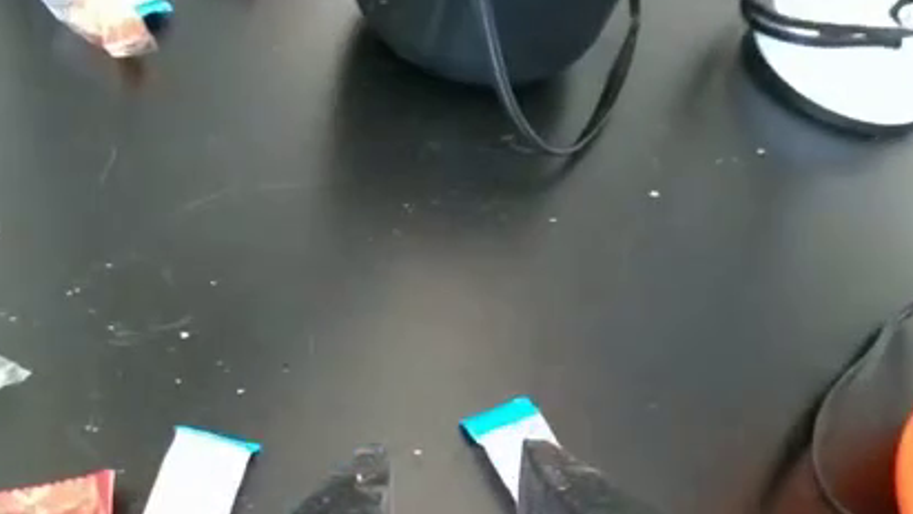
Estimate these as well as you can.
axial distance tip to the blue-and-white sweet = 171 mm.
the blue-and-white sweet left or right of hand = Right.
